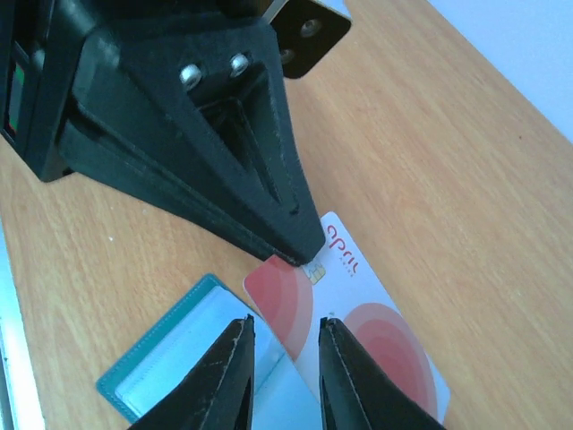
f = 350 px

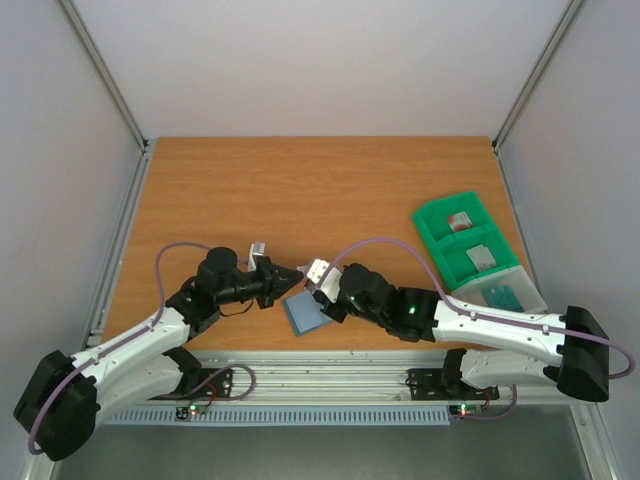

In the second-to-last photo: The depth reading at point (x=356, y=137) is 404 mm.
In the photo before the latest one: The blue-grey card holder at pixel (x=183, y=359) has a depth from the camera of 232 mm.
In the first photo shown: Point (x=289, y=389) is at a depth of 237 mm.
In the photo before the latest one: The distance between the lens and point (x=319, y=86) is 436 mm.
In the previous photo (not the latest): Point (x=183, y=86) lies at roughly 83 mm from the camera.
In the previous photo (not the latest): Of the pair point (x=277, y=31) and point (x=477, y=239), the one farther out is point (x=477, y=239).
